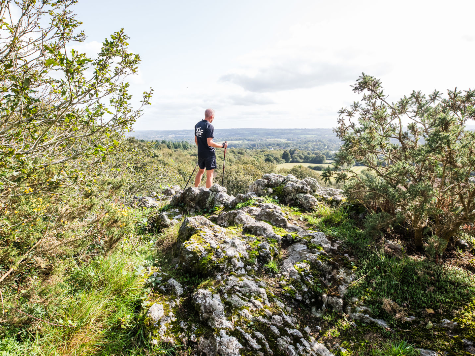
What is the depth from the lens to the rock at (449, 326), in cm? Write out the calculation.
Opposite edges: (440, 321), (455, 328)
Physical span across the line of sight ≈ 23.3 cm
Apparent span = √((455 - 440)² + (328 - 321)²) = 17 px
Focal length ≈ 230 px
Depth = focal length · physical span / apparent span = 230 · 23.3 / 17 = 315.2 cm
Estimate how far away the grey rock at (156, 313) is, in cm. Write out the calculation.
Opposite edges: (162, 304), (152, 319)
Physical span across the line of sight ≈ 25.6 cm
Apparent span = √((162 - 152)² + (319 - 304)²) = 18 px
Depth = focal length · physical span / apparent span = 230 · 25.6 / 18 = 327.1 cm
